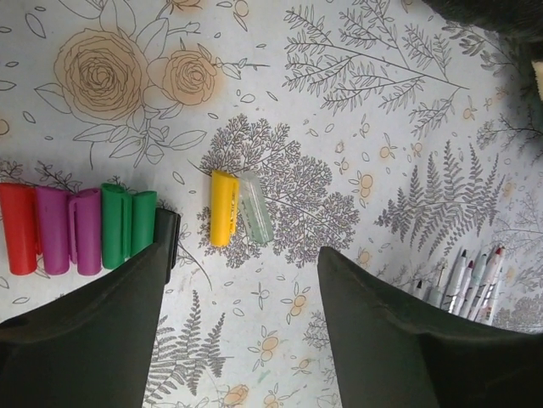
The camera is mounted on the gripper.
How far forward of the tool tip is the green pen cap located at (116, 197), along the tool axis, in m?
0.031 m more.
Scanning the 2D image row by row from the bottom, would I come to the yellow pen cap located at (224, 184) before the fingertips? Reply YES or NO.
NO.
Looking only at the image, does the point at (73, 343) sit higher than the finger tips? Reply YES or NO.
NO.
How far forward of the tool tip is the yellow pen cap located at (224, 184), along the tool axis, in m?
0.052 m more.
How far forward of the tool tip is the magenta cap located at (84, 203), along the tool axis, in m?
0.025 m more.
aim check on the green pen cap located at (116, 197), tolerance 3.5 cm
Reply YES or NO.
NO
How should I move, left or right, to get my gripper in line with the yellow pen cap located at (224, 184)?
left
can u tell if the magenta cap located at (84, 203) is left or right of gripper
From what I can see, left.
